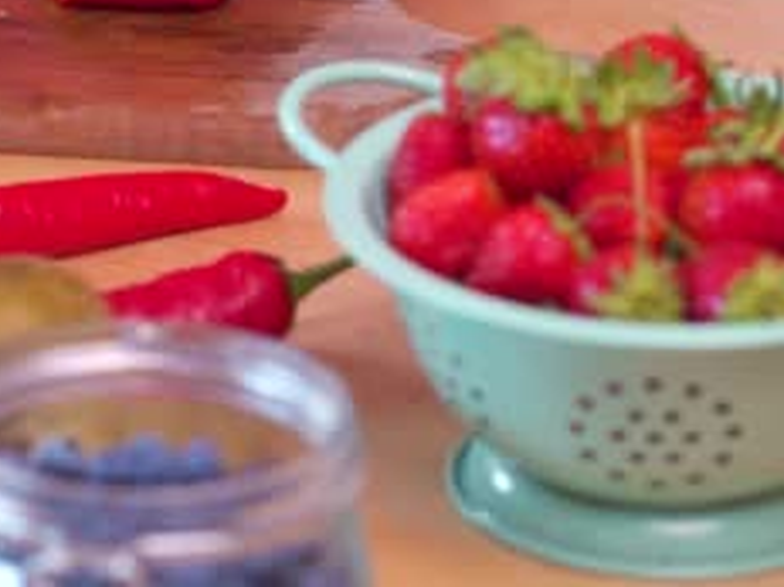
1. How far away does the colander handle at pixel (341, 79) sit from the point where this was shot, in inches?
46.6 inches.
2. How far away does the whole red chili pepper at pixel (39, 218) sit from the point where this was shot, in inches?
49.9 inches.
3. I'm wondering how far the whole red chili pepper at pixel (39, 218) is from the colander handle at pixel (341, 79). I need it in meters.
0.113 meters.
